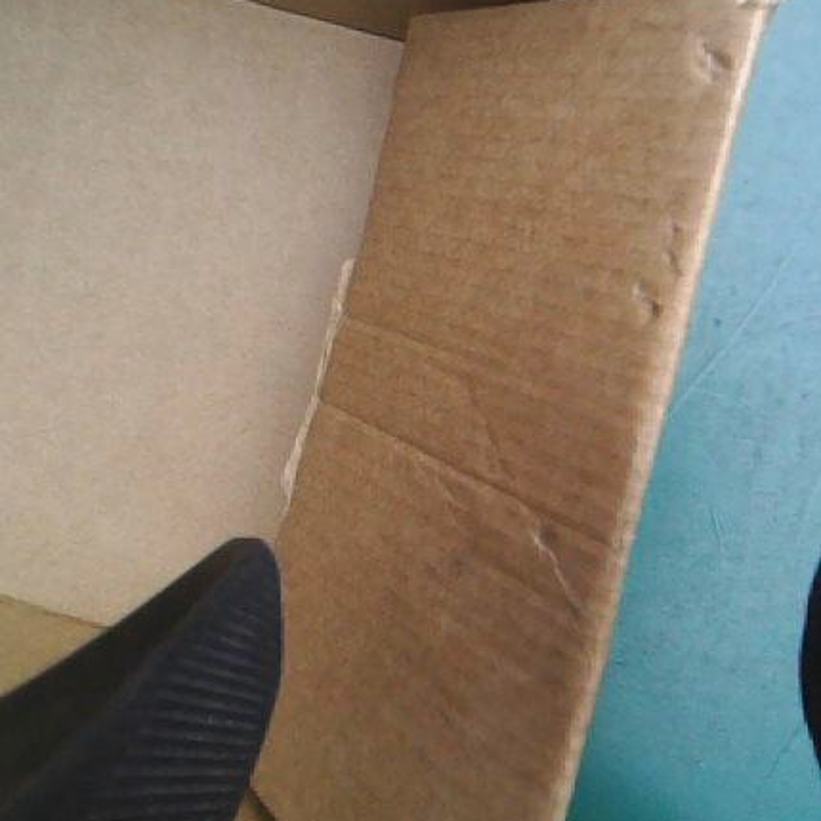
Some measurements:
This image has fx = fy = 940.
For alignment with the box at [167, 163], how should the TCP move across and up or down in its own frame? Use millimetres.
101 left, then 33 up
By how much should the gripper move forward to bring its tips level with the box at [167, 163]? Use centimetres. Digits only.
15.8
